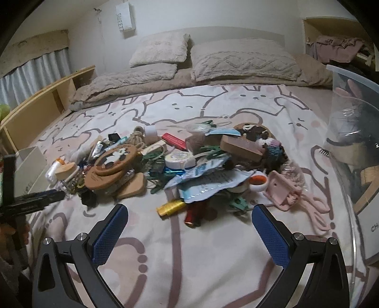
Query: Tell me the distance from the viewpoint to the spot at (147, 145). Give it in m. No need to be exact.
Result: 0.31 m
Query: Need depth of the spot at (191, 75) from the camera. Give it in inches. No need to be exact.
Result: 27 in
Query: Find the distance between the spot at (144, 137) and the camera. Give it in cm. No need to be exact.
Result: 32 cm
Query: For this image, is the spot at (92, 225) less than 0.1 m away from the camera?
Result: No
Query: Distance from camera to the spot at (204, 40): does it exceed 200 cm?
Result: No
